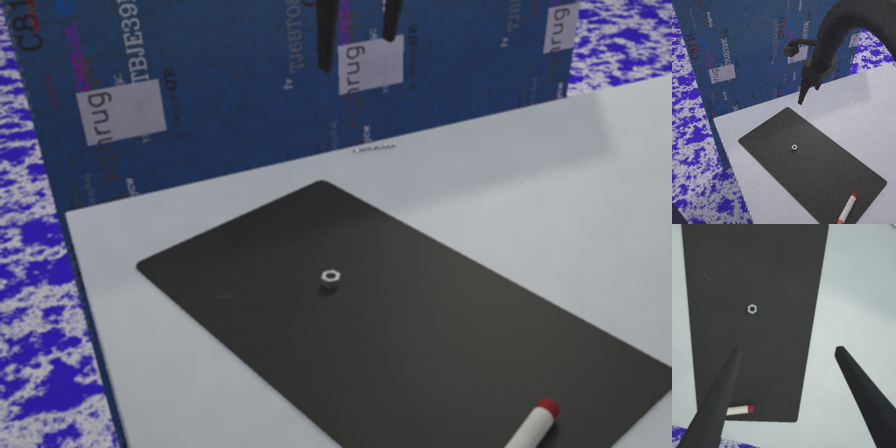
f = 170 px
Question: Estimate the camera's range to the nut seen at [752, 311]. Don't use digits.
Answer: Thirteen inches

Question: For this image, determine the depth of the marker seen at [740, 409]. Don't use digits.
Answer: Fifteen inches

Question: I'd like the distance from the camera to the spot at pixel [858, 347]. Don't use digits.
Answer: Fifteen inches

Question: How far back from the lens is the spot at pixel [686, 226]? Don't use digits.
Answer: Eleven inches

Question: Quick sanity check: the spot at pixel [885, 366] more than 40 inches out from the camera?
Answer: No

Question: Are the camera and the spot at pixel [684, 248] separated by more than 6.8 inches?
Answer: Yes

